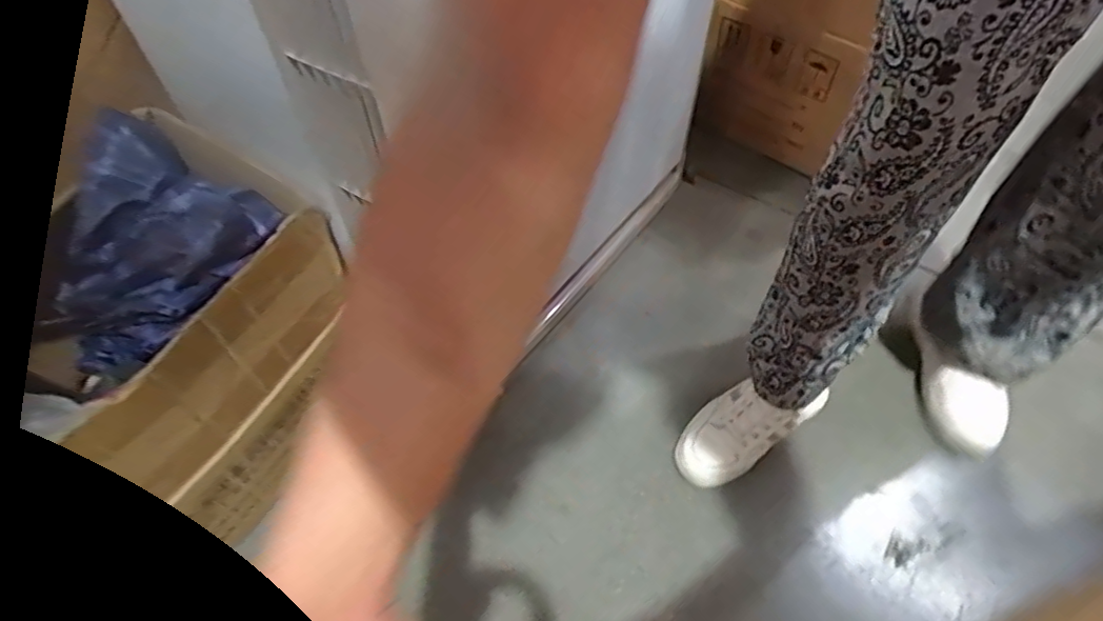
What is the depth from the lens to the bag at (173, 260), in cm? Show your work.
Edge pixels: (167, 136), (31, 344)
Real size parallel to the image plane: about 24.3 cm
Size in pixels = sqrt((167 - 31)^2 + (344 - 136)^2) = 249 px
Focal length: about 590 px
Distance = focal length * real size / size in pixels = 590 * 24.3 / 249 = 57.6 cm
